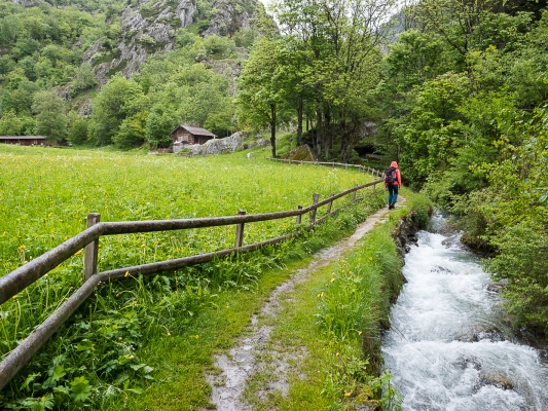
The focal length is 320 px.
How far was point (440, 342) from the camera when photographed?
684 cm

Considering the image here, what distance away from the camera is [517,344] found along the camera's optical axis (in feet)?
22.8

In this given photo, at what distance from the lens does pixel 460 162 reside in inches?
772

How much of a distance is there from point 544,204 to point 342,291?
666 centimetres

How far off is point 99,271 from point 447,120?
1122 inches

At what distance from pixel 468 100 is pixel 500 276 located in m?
17.5

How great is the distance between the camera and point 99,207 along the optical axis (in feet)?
28.8

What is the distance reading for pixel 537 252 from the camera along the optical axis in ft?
24.3

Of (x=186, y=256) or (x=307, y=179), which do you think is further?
(x=307, y=179)

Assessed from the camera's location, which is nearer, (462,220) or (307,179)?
(462,220)

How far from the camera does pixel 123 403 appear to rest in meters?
3.42

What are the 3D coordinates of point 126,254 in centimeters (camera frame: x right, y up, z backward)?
(-247, -82, -551)

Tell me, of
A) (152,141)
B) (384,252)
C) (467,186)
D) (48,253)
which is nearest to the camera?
(48,253)

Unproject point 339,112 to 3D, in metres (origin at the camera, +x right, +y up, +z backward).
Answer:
(7.63, 10.77, -37.27)

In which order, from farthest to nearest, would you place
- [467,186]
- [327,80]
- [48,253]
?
[327,80] > [467,186] > [48,253]

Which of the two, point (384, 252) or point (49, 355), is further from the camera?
point (384, 252)

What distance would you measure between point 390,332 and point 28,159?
23.0m

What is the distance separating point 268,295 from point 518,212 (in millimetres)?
8388

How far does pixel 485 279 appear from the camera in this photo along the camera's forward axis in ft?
33.7

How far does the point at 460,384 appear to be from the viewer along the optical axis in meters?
5.61

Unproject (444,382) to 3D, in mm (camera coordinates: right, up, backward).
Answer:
(3012, -3129, -5631)

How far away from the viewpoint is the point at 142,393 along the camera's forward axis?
3598 mm

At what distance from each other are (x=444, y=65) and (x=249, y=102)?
2220 centimetres
